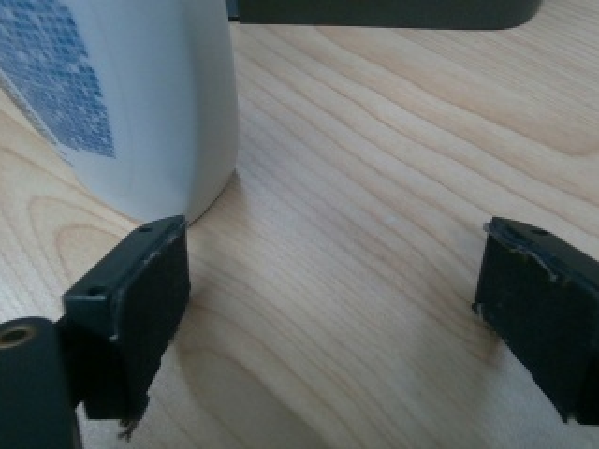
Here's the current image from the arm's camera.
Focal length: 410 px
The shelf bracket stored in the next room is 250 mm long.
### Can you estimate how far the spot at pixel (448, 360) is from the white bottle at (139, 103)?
About 0.087 m.

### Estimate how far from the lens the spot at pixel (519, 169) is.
About 0.124 m.

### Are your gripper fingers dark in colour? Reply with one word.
Yes

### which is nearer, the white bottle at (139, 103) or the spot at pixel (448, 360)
The white bottle at (139, 103).

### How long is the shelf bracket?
250 mm

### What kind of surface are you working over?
It is a light surface with a wood-grain pattern.

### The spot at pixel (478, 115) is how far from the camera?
About 0.134 m.

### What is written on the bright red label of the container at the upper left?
The label on that container is blue, not red, and its text is too blurry to read.

